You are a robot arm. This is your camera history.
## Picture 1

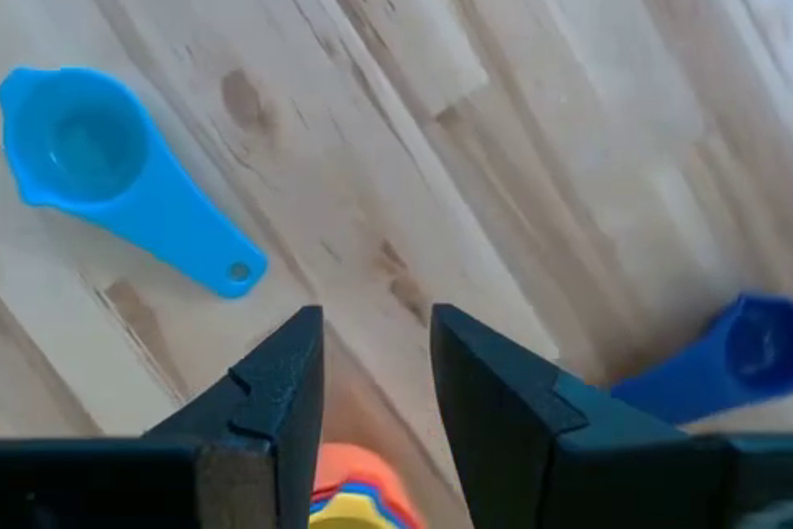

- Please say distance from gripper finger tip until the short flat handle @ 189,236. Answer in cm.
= 15.8
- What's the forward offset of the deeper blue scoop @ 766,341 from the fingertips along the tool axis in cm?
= 14.1
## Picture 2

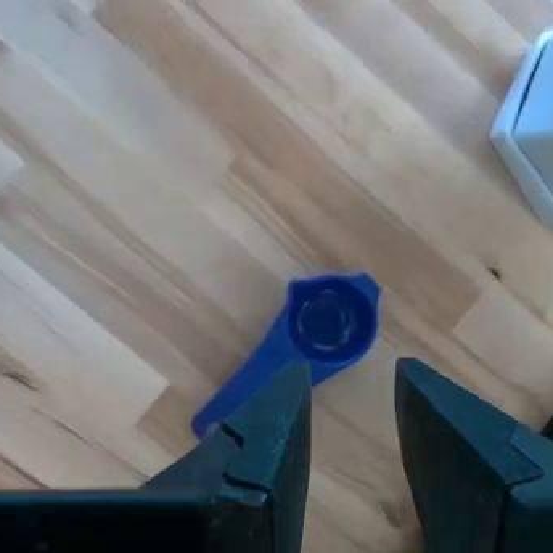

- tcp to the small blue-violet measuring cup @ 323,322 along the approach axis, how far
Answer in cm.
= 18.1
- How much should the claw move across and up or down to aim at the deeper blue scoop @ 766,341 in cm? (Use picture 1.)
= 21.4 right / 9.2 down
